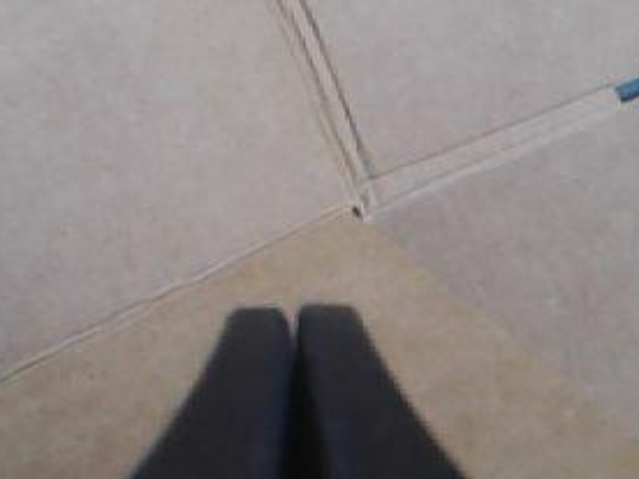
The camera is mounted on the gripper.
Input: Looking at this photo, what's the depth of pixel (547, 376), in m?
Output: About 0.240 meters
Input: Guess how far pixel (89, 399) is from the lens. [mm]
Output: About 226 millimeters
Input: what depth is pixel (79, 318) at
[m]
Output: About 0.231 meters
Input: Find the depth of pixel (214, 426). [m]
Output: About 0.093 meters
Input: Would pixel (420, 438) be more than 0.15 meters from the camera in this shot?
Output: No
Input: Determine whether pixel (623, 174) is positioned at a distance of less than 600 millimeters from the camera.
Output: Yes
